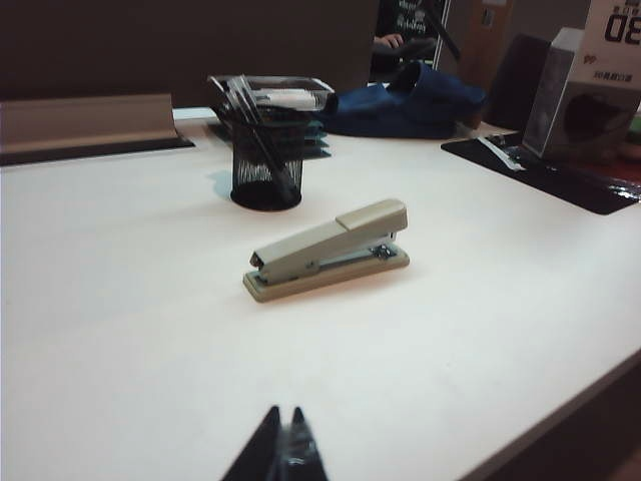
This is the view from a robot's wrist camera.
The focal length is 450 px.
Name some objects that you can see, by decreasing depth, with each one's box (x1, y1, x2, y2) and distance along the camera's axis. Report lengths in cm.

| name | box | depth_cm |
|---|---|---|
| dark blue cloth | [316, 62, 486, 138] | 77.2 |
| white cardboard box | [524, 0, 641, 161] | 67.9 |
| black mesh pen holder | [230, 107, 309, 211] | 48.0 |
| beige stapler | [243, 199, 410, 302] | 39.6 |

